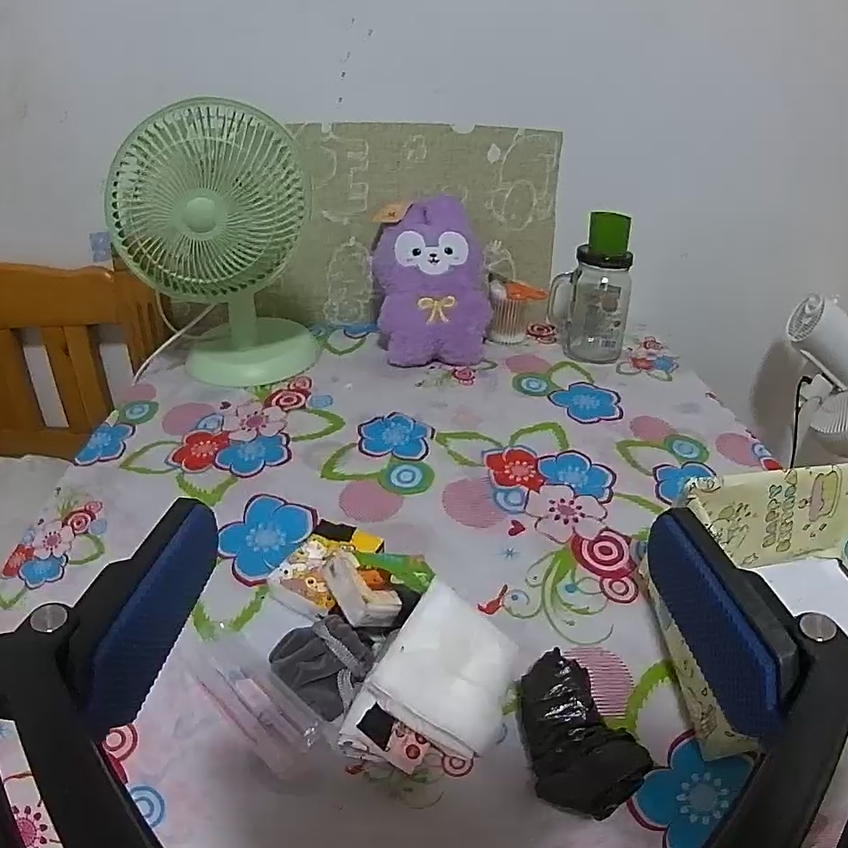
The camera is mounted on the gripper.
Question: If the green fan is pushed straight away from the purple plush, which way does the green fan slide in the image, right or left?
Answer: left

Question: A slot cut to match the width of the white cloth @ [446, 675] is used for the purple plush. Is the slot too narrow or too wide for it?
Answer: too narrow

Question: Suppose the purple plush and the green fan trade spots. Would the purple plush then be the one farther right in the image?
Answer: no

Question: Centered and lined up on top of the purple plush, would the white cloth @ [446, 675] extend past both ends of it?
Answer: no

